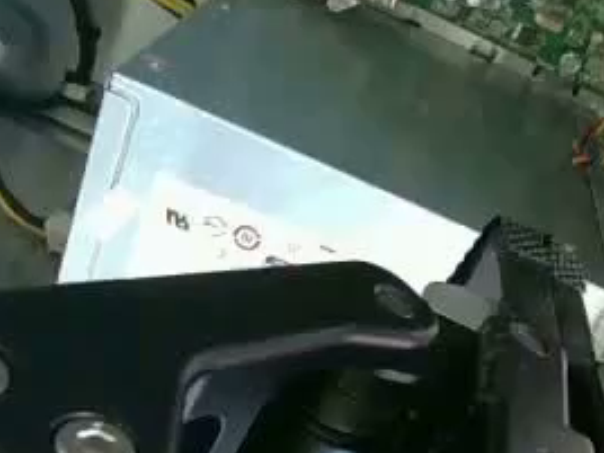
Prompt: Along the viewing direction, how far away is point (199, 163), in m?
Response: Roughly 0.220 m from the viewpoint.

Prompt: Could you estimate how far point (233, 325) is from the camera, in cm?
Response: Its depth is about 9.9 cm.

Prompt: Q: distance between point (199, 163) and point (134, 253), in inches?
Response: I get 1.2 in.

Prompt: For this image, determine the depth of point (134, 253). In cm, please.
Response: 23.4 cm, roughly.

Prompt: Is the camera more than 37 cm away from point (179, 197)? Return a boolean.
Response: False

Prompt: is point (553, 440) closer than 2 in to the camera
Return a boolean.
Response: False

